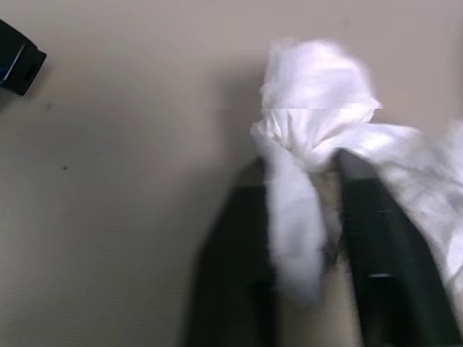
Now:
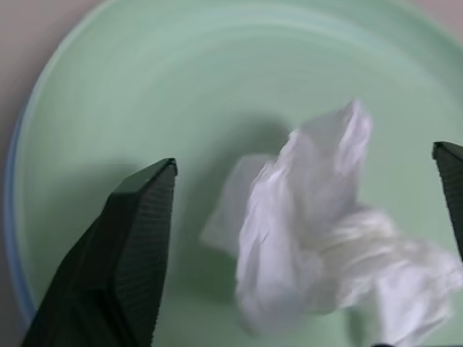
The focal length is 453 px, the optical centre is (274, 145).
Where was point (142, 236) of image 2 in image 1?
on the gripper
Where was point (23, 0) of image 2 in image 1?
out of view
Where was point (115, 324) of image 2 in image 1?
on the gripper
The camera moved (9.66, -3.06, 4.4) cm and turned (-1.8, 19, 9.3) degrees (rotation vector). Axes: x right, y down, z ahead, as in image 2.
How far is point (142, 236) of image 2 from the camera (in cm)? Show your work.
Same point in image 1: it moves with the camera, so can't triangulate
Depth by eye ≈ 9.5 cm
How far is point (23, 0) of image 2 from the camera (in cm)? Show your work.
Same point in image 1: out of view, so can't triangulate
Depth by eye ≈ 16.8 cm
